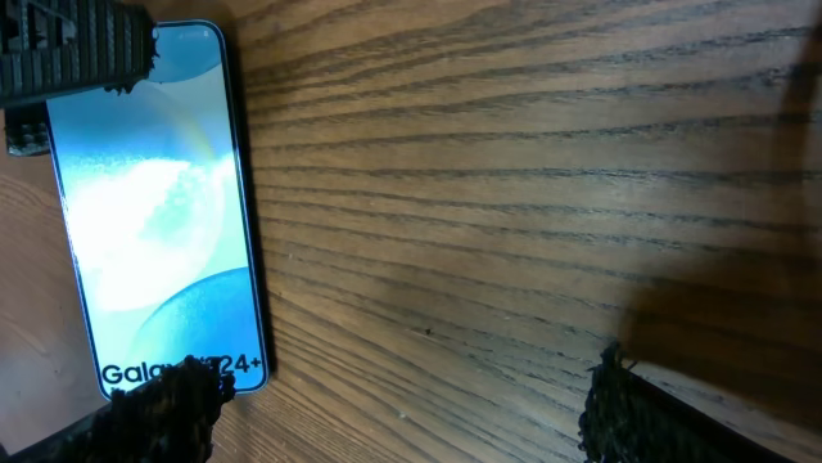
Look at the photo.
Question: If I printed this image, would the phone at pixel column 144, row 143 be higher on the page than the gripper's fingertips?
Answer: Yes

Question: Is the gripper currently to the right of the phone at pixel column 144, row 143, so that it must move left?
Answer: Yes

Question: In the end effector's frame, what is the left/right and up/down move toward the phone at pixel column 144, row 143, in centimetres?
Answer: left 10.7; up 3.3

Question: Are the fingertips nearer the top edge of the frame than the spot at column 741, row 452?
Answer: Yes

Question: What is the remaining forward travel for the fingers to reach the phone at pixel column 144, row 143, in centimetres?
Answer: 9.4

